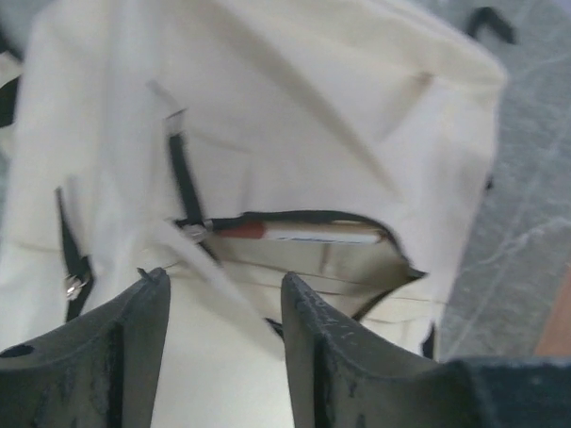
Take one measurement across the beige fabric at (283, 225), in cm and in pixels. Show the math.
Physical size ≈ 36.3 cm
Edge pixels: (5, 221), (468, 228)
Size in the image = √((468 - 5)² + (228 - 221)²) = 463 px
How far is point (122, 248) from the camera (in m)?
0.217
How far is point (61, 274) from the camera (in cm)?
24.0
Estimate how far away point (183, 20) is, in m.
0.233
